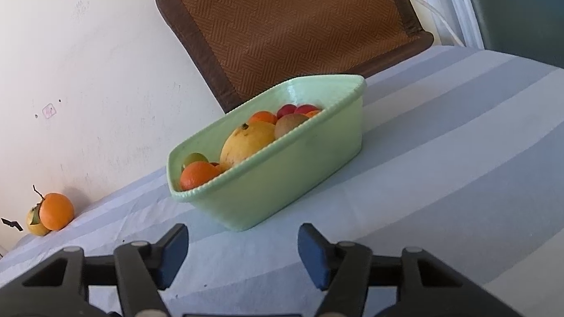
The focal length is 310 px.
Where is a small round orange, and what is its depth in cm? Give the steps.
Pixel: (199, 172)
Edges: (180, 183), (212, 165)
Apparent size = √((212 - 180)² + (183 - 165)²) = 37 px
Physical size ≈ 2.8 cm
Distance from the camera = focal length × physical size / apparent size = 310 × 2.8 / 37 = 23.5 cm
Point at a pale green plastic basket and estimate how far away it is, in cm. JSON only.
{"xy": [243, 197], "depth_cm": 21.0}
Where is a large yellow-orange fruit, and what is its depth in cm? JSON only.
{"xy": [57, 212], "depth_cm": 54.9}
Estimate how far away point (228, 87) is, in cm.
51.0
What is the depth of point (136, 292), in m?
0.065
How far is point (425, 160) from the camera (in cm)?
18.7
